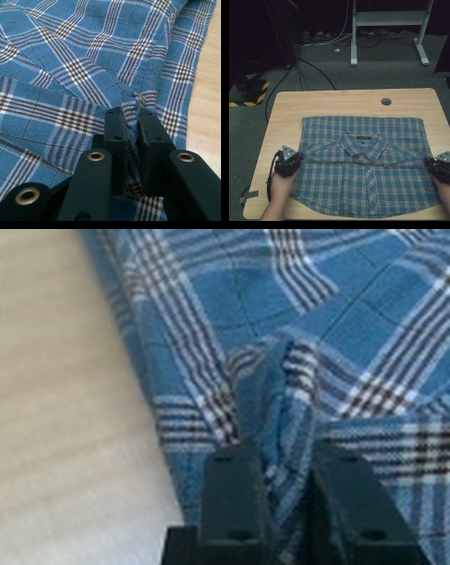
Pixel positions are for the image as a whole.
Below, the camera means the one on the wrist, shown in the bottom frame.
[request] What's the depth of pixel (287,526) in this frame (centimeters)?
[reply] I'd estimate 9.3 centimeters.
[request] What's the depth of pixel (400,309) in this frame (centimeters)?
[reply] I'd estimate 14.4 centimeters.
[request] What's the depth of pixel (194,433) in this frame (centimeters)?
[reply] I'd estimate 11.1 centimeters.
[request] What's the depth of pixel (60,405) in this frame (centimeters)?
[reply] I'd estimate 14.0 centimeters.
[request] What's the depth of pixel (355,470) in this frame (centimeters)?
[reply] I'd estimate 9.2 centimeters.
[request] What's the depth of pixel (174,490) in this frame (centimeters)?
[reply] I'd estimate 11.5 centimeters.
